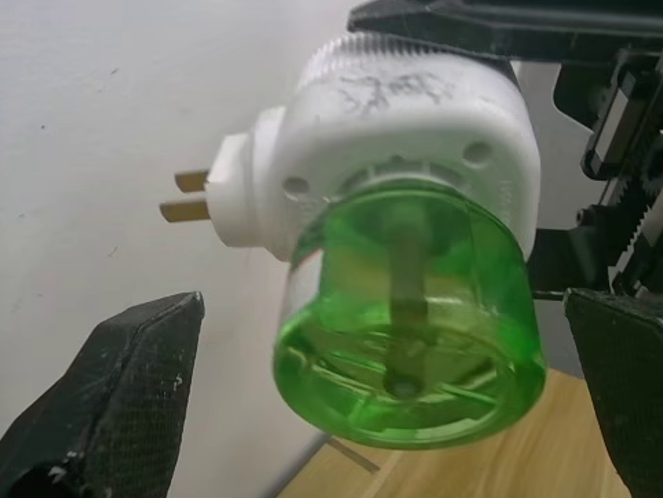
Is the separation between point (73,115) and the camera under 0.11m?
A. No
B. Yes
A.
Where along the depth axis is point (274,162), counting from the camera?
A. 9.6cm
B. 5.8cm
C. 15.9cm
A.
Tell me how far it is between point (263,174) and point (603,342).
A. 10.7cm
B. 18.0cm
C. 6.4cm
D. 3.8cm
C.
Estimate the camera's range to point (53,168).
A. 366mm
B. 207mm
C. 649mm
B.
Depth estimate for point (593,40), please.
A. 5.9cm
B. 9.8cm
B.
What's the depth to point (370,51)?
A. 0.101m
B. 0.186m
A.
